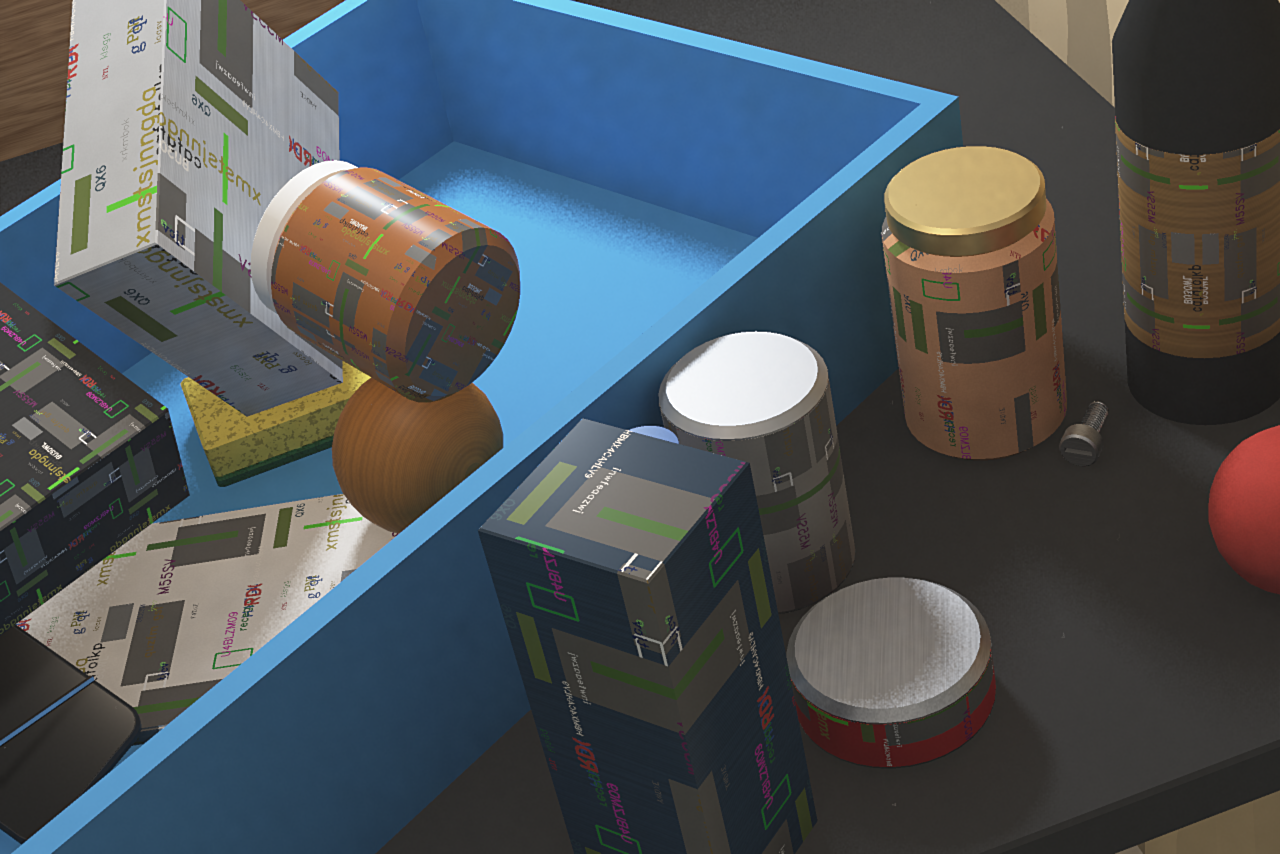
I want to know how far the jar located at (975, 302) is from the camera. Looks like 947 millimetres.
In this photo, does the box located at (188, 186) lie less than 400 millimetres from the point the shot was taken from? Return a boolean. false
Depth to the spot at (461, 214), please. The camera is 960 millimetres from the spot at (461, 214).
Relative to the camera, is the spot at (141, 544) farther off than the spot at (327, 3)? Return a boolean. false
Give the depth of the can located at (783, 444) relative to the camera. 892 millimetres.
